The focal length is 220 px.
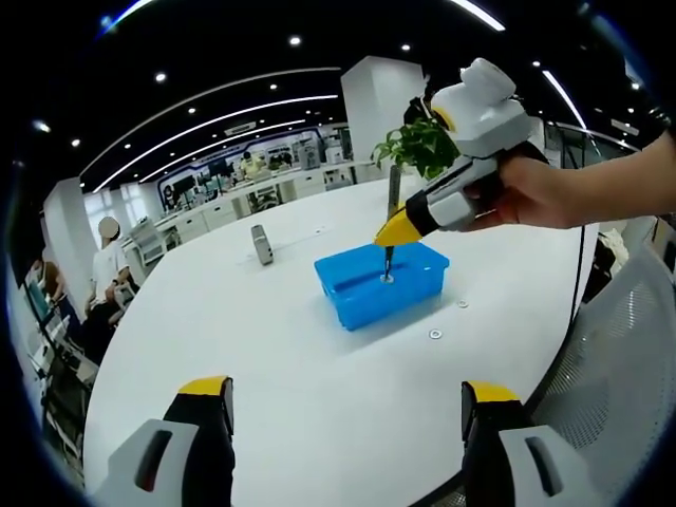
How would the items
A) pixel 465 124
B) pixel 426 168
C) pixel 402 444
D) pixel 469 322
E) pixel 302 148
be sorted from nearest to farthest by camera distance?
pixel 465 124
pixel 402 444
pixel 469 322
pixel 426 168
pixel 302 148

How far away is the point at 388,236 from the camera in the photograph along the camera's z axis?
0.200m

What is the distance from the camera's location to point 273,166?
14.965ft

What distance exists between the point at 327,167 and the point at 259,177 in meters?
1.889

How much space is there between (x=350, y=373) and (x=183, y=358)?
0.270 metres

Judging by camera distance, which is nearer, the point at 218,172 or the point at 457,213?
the point at 457,213

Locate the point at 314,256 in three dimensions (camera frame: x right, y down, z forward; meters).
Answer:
(-0.081, -0.037, 0.484)

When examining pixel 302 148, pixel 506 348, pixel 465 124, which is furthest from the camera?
pixel 302 148

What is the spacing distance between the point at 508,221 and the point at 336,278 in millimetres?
262

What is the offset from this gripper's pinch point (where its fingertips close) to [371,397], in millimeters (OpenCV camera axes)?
(17, 66, 82)

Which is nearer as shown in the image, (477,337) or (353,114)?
(477,337)

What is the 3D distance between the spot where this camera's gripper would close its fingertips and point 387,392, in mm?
108

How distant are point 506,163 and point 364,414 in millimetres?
248

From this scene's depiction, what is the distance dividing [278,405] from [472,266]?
1.206 ft

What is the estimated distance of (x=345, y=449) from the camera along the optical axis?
15.2 centimetres

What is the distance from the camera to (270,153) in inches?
182.81

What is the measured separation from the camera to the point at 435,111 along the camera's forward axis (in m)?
0.142

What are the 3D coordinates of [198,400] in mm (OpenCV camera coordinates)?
(-63, 53, 64)

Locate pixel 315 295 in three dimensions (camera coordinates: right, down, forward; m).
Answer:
(-0.058, 0.036, 0.360)

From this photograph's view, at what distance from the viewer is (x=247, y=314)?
1.117ft

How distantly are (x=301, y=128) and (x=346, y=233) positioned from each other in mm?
5421

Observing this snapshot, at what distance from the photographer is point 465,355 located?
21.5 cm

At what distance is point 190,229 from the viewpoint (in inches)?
80.86

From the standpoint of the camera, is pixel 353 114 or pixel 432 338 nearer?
pixel 432 338

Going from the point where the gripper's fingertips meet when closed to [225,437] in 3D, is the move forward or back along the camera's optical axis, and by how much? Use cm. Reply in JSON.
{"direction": "back", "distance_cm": 6.2}

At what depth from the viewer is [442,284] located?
304mm

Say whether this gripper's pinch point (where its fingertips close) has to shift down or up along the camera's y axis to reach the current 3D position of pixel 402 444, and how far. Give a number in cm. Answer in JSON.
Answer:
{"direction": "down", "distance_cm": 9.1}
